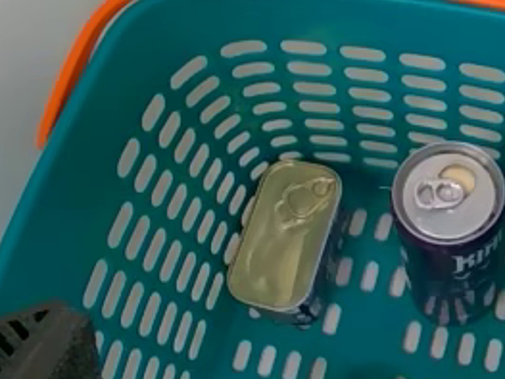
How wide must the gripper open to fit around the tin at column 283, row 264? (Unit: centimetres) 6.0 centimetres
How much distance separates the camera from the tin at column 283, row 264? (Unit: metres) 0.477 metres
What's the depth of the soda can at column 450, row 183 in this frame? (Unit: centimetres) 36.7 centimetres
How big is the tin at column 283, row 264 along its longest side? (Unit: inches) 4.2 inches
